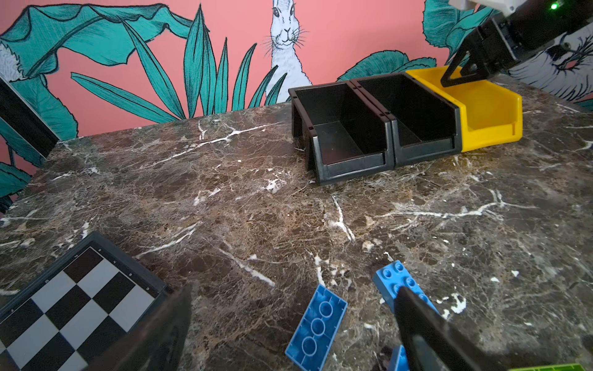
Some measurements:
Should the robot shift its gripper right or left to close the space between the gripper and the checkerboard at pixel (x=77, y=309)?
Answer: left
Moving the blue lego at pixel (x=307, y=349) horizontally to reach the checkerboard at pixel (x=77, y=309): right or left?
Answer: left
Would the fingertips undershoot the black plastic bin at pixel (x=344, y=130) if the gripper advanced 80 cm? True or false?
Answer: false
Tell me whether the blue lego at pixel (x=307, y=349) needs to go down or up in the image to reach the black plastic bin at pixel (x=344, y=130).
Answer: up
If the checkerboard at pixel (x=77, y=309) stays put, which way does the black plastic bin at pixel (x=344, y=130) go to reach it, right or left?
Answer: left
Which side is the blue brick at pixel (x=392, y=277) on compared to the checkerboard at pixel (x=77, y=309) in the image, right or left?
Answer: right
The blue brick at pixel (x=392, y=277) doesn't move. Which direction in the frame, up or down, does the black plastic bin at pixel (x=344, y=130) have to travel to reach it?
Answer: down
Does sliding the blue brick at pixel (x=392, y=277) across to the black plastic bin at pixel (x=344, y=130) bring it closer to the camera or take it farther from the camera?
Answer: farther
